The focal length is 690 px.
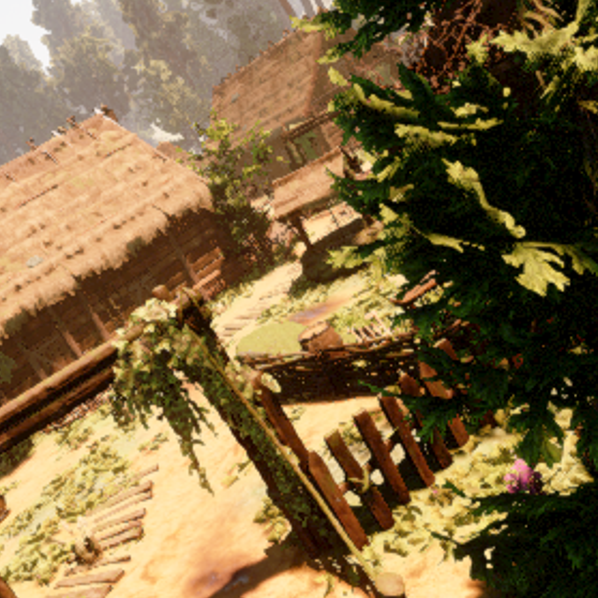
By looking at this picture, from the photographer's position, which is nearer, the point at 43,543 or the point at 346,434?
the point at 346,434

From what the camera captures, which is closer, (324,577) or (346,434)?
(324,577)

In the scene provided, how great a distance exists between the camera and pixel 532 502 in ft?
15.3

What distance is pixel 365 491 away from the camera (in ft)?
26.2

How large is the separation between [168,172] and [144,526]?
1642 cm

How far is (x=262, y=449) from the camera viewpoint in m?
7.78

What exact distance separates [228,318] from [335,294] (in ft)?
15.4

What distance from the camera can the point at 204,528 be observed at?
10501mm

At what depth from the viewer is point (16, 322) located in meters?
20.2

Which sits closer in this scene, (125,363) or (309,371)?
(125,363)

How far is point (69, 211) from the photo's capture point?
23420 mm

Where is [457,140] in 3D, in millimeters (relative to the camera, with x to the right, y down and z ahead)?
(723, -740, 3582)

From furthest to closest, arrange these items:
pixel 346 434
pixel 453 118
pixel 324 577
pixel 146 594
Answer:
pixel 346 434
pixel 146 594
pixel 324 577
pixel 453 118

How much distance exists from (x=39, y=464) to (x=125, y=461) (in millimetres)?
4239

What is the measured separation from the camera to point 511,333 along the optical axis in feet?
12.0

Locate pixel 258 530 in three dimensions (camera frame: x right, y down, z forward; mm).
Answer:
(-607, 3301, 9474)

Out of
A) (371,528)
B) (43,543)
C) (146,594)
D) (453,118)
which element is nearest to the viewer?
(453,118)

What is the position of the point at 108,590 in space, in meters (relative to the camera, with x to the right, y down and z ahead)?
(-2.91, 4.47, 9.76)

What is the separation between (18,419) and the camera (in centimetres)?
676

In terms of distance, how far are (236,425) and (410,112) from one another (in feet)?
16.6

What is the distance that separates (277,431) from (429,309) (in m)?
4.65

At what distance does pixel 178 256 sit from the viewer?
2419cm

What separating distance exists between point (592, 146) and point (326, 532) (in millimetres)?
5609
